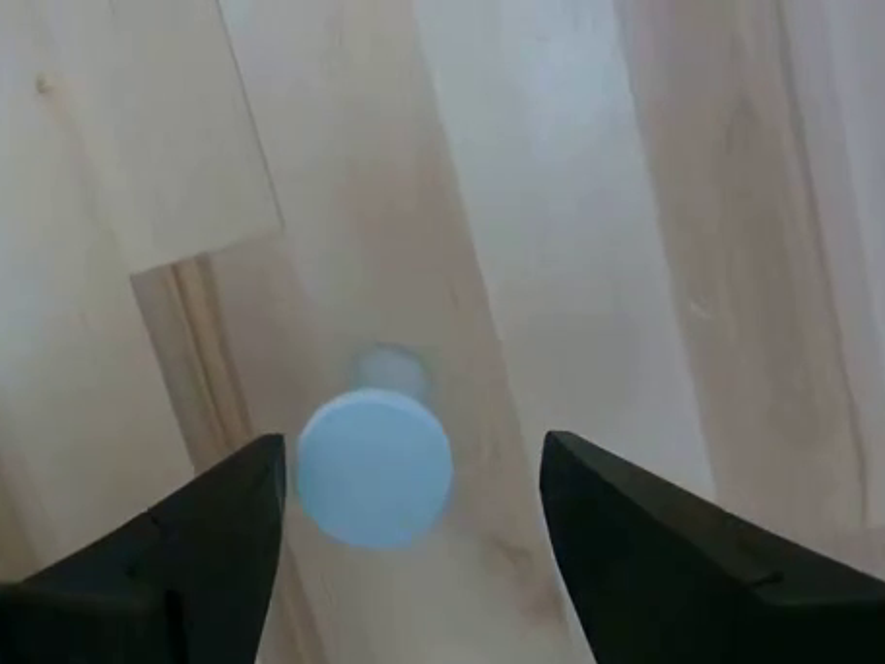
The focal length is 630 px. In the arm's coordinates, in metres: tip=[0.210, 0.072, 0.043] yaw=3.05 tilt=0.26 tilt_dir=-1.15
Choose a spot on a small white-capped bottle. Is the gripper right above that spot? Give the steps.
Small white-capped bottle: pixel (375, 466)
Going straight down, the gripper lands at: (419, 457)
Gap right in the image: about -0.007 m
Gap up in the image: about -0.001 m
Image right, in the arm's axes = (cos(yaw), sin(yaw)) = (cos(3.05), sin(3.05)) = (-0.996, 0.091)
Image up, in the arm's axes = (-sin(yaw), cos(yaw)) = (-0.091, -0.996)
Move = gap right * image right + gap up * image up = -0.007 * (-0.996, 0.091) + (-0.001) * (-0.091, -0.996) = (0.007, 0.000) m
New position = tip + move = (0.210, 0.072) + (0.007, 0.000) = (0.217, 0.072) m
Distance to move = sqrt(0.007^2 + 0.000^2) = 0.007 m
Lined up (within 0.02 m)? 0.007 < 0.02, so yes
